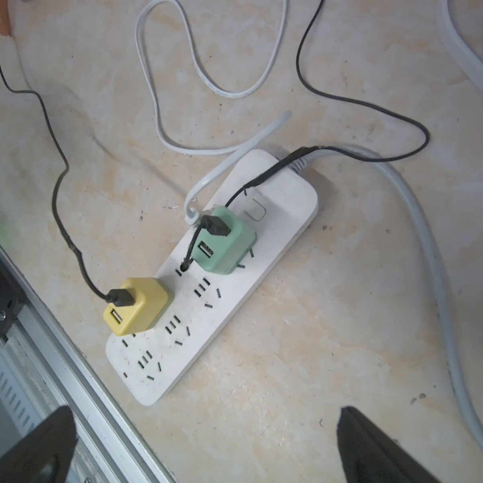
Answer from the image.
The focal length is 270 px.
how much up/down does the arm need to go, in the gripper frame, to face the green adapter located at [227, 243] straight on -> up: 0.5 inches
Test item: indicate whether the yellow adapter located at [138, 306] is located left or right of the gripper. -> left
Please report the left/right offset of the white power strip from the gripper. -> right: 0.6 inches
how far sideways is the green adapter located at [227, 243] from the tool tip -> right: 0.4 inches
Is the gripper going to be short of the green adapter located at [227, 243] even after moving 9.6 inches in the direction it points? -> no
